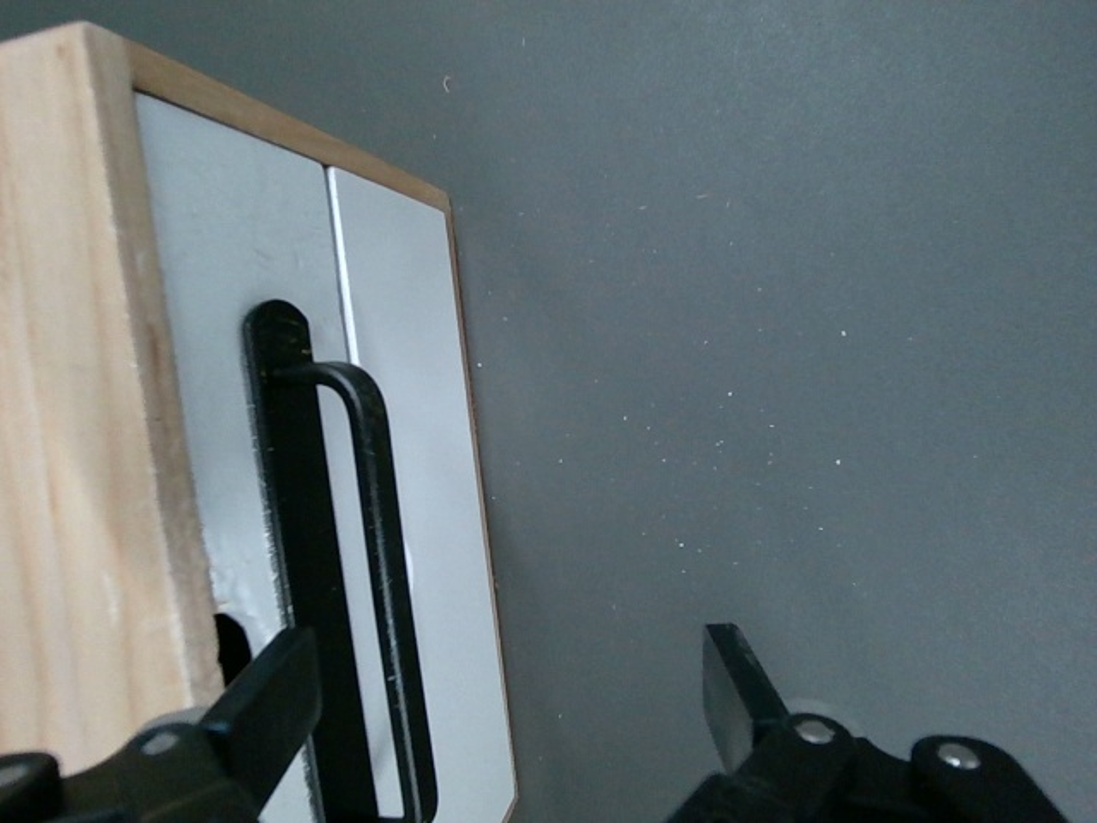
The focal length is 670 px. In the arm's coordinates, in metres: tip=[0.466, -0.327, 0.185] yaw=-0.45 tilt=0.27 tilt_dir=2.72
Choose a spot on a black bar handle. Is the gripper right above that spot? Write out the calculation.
Black bar handle: pixel (386, 582)
Spot straight below the gripper: (630, 501)
Error right in the image ~ -0.049 m
Error up in the image ~ 0.010 m, after correcting for the viewing angle (in raw pixels, the point is below the landing spot)
Image right, in the arm's axes = (cos(yaw), sin(yaw)) = (cos(-0.45), sin(-0.45)) = (0.900, -0.435)
Image up, in the arm's axes = (-sin(yaw), cos(yaw)) = (0.435, 0.900)
Move = error right * image right + error up * image up = -0.049 * (0.900, -0.435) + 0.010 * (0.435, 0.900) = (-0.040, 0.030) m
New position = tip + move = (0.466, -0.327) + (-0.040, 0.030) = (0.426, -0.297) m
Length of the move = sqrt((-0.040)**2 + 0.030**2) = 0.050 m
Lined up (within 0.02 m)? 0.050 >= 0.02, so no
